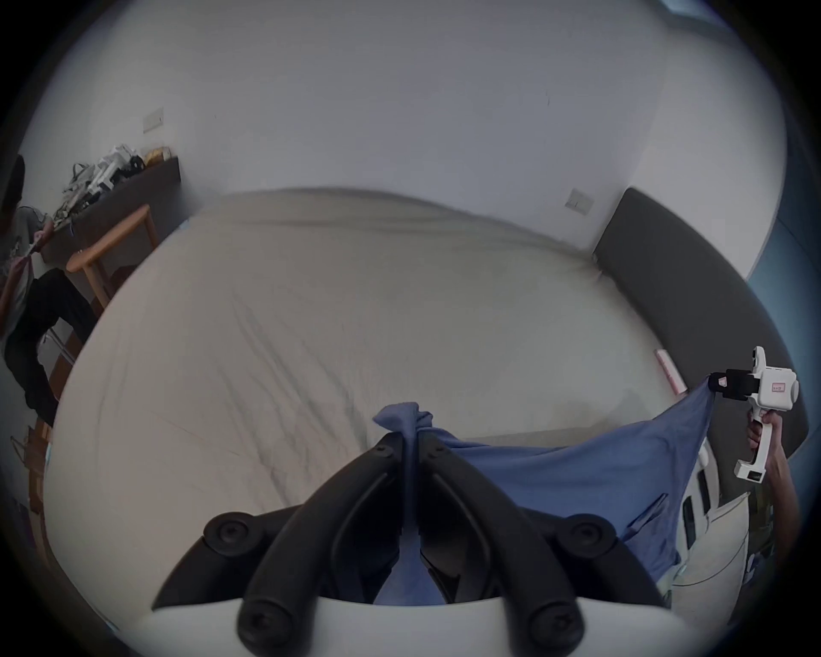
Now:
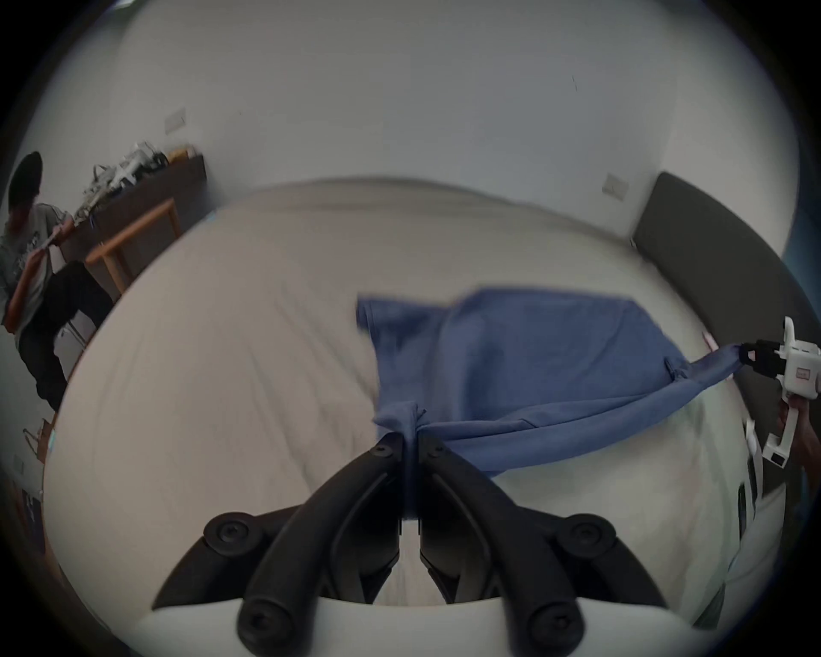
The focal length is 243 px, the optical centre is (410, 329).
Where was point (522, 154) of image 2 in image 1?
[487, 169]
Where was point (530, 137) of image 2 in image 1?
[497, 153]
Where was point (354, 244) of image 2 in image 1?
[313, 269]
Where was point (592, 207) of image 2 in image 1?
[554, 221]
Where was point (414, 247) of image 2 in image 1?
[367, 274]
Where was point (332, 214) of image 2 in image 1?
[297, 234]
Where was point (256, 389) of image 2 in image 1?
[233, 407]
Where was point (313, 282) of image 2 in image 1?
[276, 310]
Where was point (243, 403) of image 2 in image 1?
[224, 418]
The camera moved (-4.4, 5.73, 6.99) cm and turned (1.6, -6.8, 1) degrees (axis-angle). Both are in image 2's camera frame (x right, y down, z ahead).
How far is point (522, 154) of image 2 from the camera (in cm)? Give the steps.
Match in image 1: (487, 169)
Lens distortion: too large to triangulate
Depth by eye ≈ 76.7 cm
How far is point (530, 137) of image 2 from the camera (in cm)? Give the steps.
Match in image 1: (497, 153)
Lens distortion: too large to triangulate
Depth by eye ≈ 70.6 cm
